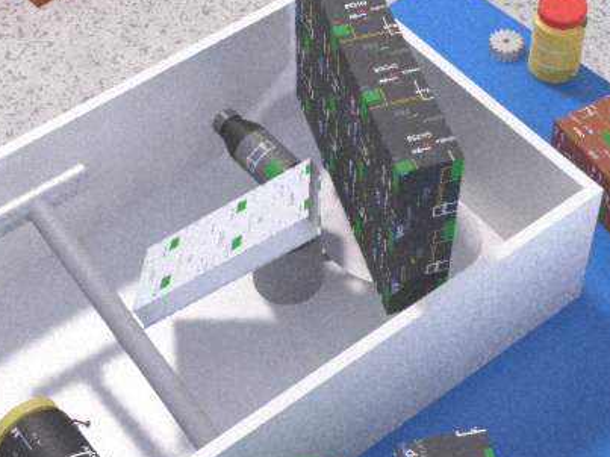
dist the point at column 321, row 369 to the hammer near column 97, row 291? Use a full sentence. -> The actual distance between the point at column 321, row 369 and the hammer near column 97, row 291 is close to 23 centimetres.
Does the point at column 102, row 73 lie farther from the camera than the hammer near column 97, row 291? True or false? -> true
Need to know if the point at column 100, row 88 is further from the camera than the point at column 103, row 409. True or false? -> true
